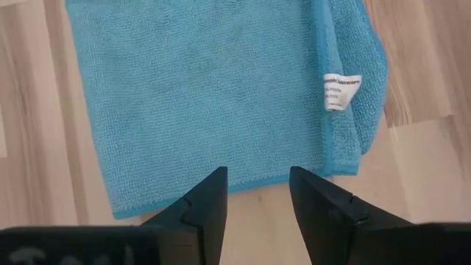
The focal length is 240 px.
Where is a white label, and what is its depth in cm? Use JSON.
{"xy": [342, 92], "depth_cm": 15.2}
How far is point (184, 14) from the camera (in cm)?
16.9
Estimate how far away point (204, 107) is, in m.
0.165
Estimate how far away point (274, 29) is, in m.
0.166
